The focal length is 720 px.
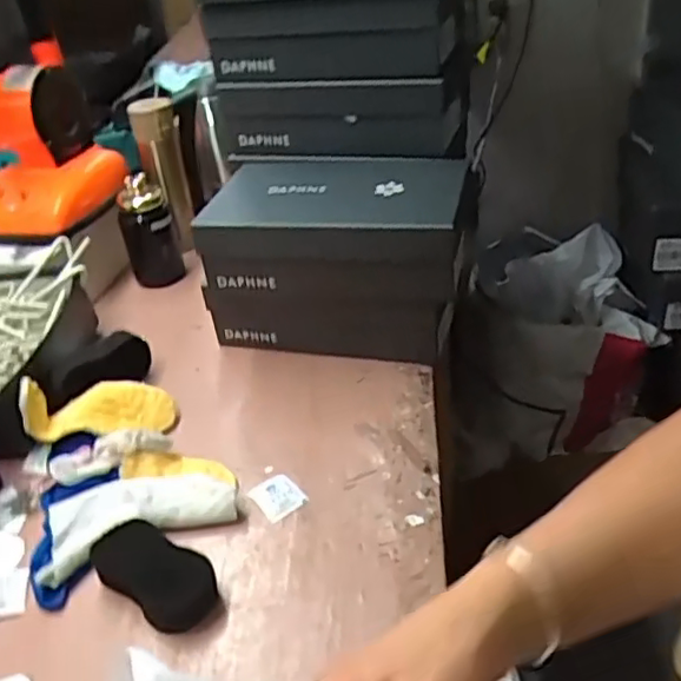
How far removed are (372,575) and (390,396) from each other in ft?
0.75

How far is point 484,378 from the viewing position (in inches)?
42.04

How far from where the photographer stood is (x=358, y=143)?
91.5 centimetres

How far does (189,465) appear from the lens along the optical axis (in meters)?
0.74

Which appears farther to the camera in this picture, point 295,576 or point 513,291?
point 513,291

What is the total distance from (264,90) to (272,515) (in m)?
0.54

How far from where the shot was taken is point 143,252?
3.642ft

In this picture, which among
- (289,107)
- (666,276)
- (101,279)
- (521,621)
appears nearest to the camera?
(521,621)

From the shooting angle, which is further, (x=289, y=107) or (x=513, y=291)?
(x=513, y=291)

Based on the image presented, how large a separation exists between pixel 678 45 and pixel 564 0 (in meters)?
0.18

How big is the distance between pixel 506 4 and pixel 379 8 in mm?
413

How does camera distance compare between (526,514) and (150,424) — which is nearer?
(150,424)

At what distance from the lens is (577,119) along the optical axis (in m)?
1.26

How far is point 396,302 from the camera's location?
79.2cm

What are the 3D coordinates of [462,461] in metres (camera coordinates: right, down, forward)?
(0.182, 0.181, 1.073)

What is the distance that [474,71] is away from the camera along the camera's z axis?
1.09 metres

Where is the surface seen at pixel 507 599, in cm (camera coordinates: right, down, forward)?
(8.1, 12.6, 34.9)

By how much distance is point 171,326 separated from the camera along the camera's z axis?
991 mm

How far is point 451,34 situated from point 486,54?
22.0 centimetres

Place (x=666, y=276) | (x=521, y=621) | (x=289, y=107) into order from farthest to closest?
1. (x=666, y=276)
2. (x=289, y=107)
3. (x=521, y=621)

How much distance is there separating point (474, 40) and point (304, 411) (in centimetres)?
59.0

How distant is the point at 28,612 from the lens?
632 millimetres

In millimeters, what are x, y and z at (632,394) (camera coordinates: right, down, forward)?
(450, 83, 1106)
